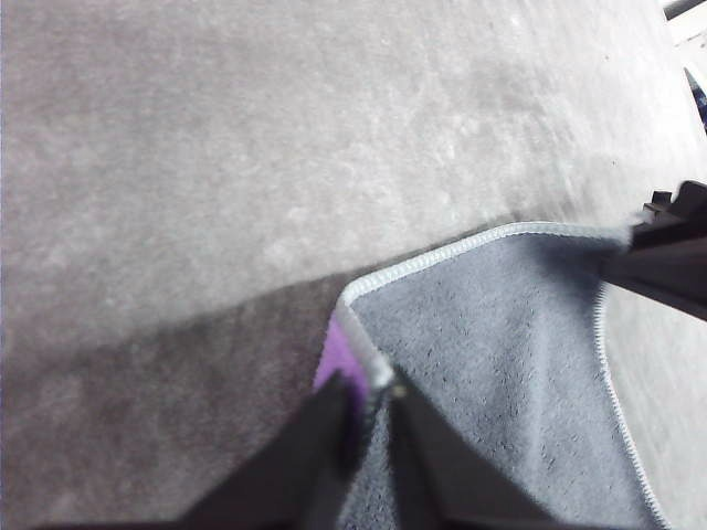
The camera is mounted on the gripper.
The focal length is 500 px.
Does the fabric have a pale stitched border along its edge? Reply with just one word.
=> Yes
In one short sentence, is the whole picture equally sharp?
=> No, the dark shape at the bottom is badly blurred while the fabric further up is clearer.
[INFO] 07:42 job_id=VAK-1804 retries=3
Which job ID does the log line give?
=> VAK-1804
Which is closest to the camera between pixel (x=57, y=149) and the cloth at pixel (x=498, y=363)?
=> pixel (x=57, y=149)
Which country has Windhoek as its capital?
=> Namibia
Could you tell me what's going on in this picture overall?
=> A piece of grey fabric with pale stitched edging lies on a mottled grey surface, with a bit of purple showing near one corner. Dark gripper parts come in from the right side and the bottom, and the one on the right is at the fabric's edge.
